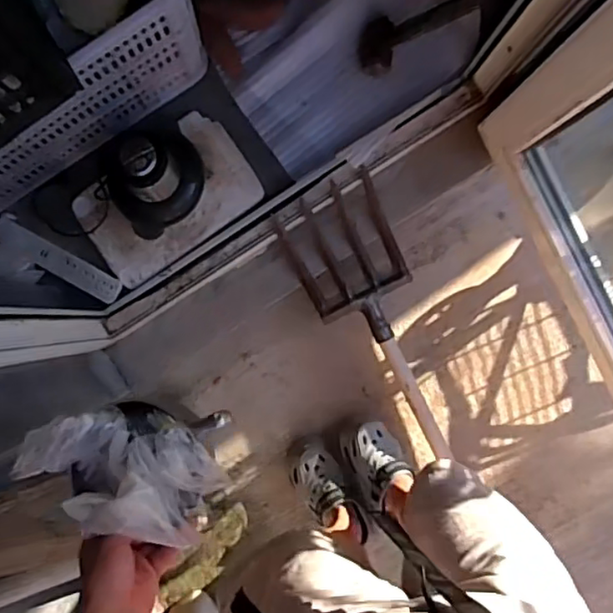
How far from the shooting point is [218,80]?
1.140 metres

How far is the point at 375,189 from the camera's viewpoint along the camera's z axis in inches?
46.26

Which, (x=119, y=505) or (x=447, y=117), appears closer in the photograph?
(x=119, y=505)

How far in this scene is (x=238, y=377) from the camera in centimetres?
124.4

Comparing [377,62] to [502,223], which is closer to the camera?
[377,62]

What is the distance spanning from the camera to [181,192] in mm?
1031

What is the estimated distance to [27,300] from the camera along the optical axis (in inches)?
38.63

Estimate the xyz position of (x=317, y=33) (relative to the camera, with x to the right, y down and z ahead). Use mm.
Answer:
(15, -482, 1150)

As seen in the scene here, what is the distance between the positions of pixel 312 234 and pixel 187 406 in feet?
1.356

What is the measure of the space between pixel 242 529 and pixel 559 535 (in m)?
0.640

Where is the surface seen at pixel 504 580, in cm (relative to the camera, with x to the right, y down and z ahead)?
(19.1, 26.7, 60.7)

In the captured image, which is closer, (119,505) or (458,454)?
(119,505)

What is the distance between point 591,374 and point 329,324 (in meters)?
0.530

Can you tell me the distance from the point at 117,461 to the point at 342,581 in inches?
12.70

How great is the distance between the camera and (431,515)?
30.38 inches

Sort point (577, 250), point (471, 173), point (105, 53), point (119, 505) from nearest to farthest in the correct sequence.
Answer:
point (119, 505), point (105, 53), point (577, 250), point (471, 173)

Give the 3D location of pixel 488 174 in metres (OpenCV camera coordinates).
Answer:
(0.339, -0.248, 1.250)

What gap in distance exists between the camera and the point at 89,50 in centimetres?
89.1

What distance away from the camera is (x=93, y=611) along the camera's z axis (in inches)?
18.84

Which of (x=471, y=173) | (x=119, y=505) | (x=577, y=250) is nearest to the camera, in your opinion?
(x=119, y=505)

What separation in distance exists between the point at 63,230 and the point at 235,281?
0.331 metres

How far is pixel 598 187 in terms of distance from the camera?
1.330m

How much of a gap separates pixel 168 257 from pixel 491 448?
75.4 centimetres
